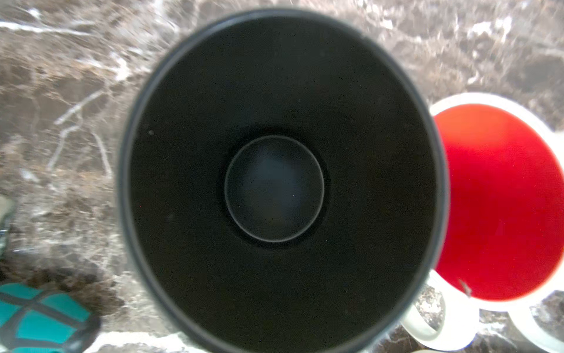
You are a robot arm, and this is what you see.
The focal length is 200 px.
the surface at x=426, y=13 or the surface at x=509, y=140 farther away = the surface at x=426, y=13
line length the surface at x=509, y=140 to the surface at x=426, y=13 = 6.5 in
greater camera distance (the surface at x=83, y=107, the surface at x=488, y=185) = the surface at x=83, y=107
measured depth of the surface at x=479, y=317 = 6.2 in
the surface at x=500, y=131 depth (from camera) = 3.8 in
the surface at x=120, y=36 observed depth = 6.6 in
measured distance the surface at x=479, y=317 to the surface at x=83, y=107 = 13.9 in
